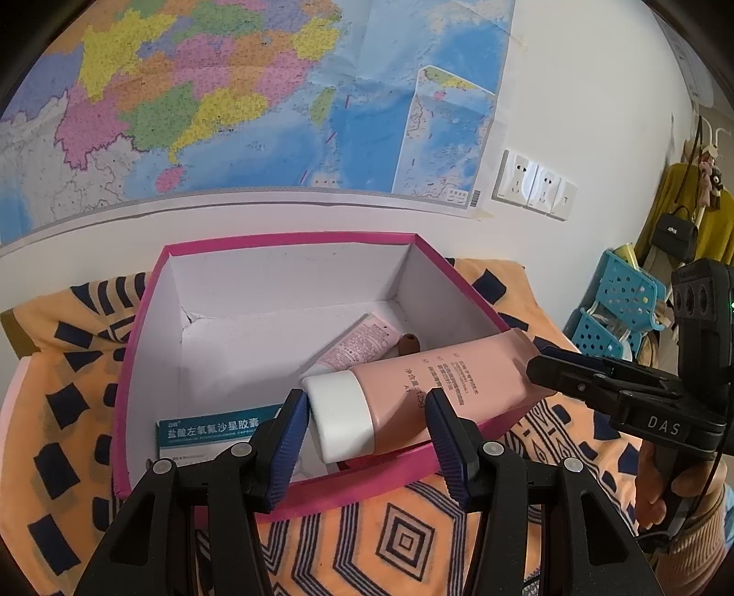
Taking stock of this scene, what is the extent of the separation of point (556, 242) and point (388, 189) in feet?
1.40

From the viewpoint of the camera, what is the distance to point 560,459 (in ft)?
0.77

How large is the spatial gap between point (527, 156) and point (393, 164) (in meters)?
0.24

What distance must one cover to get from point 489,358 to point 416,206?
273mm

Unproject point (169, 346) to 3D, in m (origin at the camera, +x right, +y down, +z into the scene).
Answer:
(-0.187, 0.023, 0.218)

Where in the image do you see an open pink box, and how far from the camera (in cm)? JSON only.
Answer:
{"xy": [275, 239], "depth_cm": 27.0}

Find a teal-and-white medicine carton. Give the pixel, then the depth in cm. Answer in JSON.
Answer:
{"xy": [216, 429], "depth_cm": 16.6}

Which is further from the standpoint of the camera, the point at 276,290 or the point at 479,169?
the point at 479,169

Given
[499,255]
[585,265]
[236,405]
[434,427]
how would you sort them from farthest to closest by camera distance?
[585,265] → [499,255] → [236,405] → [434,427]

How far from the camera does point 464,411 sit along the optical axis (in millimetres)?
133

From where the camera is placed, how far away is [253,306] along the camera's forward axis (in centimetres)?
31.3

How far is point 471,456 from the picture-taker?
7.2 centimetres

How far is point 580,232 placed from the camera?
0.52 m

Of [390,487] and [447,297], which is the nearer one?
[390,487]

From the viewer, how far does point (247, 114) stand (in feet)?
0.71

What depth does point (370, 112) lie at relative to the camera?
0.26 m

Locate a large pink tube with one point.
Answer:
[427,389]

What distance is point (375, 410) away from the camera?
116mm

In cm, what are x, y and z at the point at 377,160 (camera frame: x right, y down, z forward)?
(1.1, -19.6, 30.0)

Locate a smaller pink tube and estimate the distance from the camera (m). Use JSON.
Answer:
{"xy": [362, 344], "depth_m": 0.287}

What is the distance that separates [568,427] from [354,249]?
13.61 inches

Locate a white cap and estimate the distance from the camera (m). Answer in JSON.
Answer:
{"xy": [341, 419], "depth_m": 0.110}

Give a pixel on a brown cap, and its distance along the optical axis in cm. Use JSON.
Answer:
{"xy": [408, 342], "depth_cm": 31.8}
